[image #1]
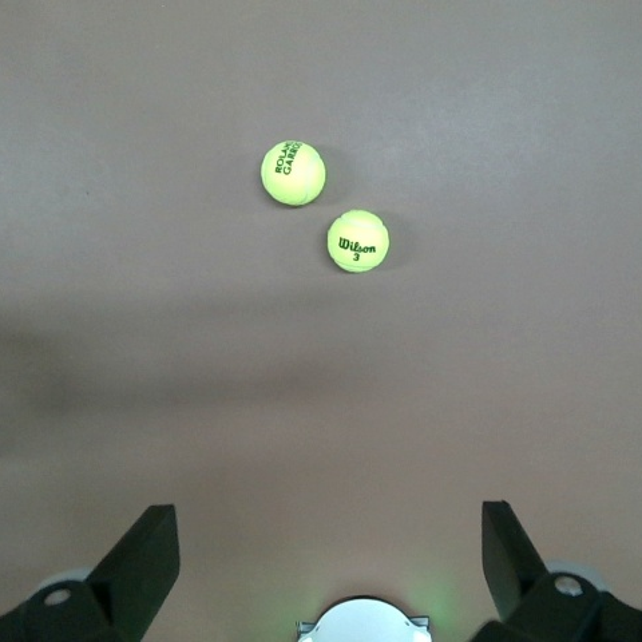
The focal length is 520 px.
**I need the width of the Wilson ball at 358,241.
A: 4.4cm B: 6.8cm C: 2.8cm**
B

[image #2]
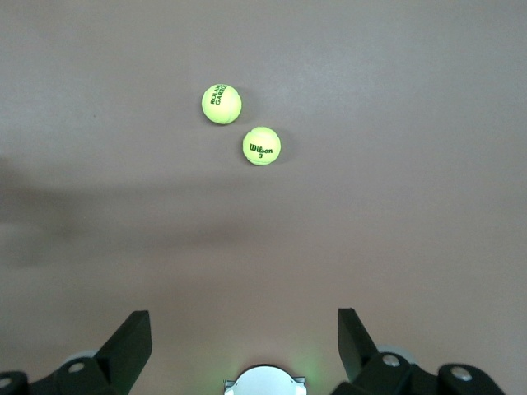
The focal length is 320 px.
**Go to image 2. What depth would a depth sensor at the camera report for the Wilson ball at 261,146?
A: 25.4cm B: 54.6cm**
B

